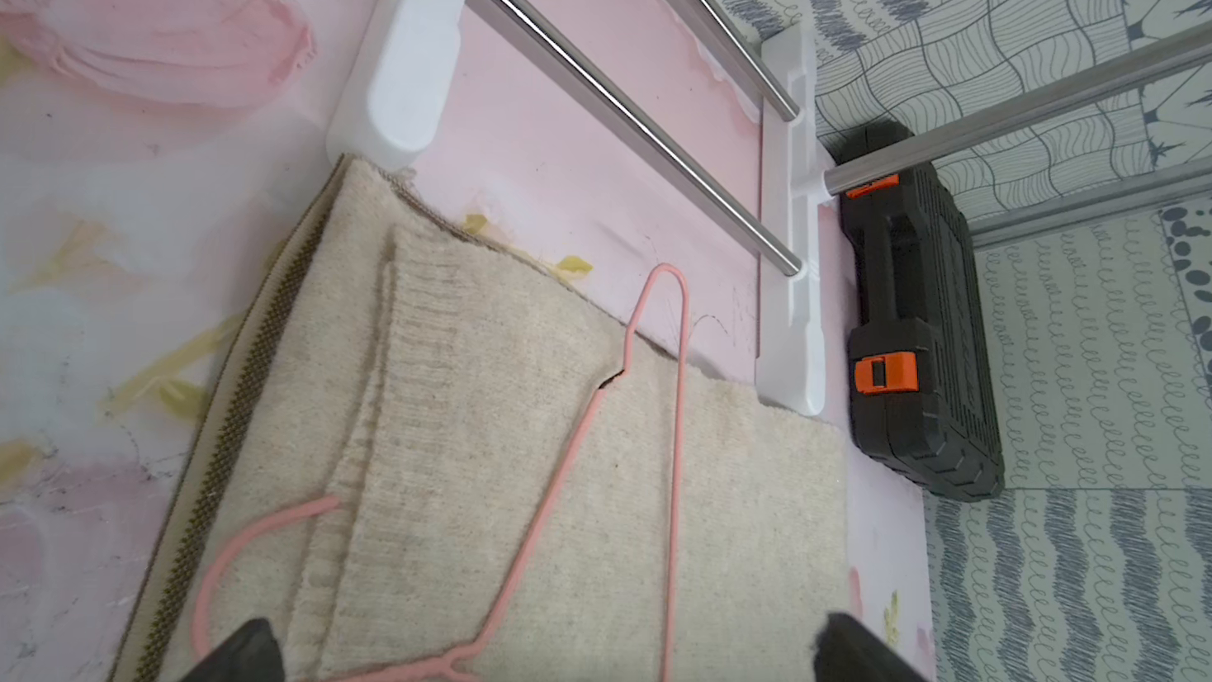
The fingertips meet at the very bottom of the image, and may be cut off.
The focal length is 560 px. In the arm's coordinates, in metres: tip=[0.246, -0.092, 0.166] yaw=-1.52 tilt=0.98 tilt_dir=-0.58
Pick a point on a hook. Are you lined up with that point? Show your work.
Hook: pixel (218, 567)
Going straight down, the gripper lands at: (299, 572)
Gap right in the picture ≈ -0.024 m
Gap up in the picture ≈ 0.003 m
Picture right, in the arm's axes = (cos(yaw), sin(yaw)) = (cos(-1.52), sin(-1.52)) = (0.051, -0.999)
Picture up, in the arm's axes = (-sin(yaw), cos(yaw)) = (0.999, 0.051)
Move = gap right * picture right + gap up * picture up = -0.024 * (0.051, -0.999) + 0.003 * (0.999, 0.051) = (0.002, 0.024) m
Goal = tip + move = (0.246, -0.092) + (0.002, 0.024) = (0.248, -0.068) m
Distance to move = sqrt(0.002^2 + 0.024^2) = 0.024 m
Lined up (within 0.02 m)? 0.024 >= 0.02, so no
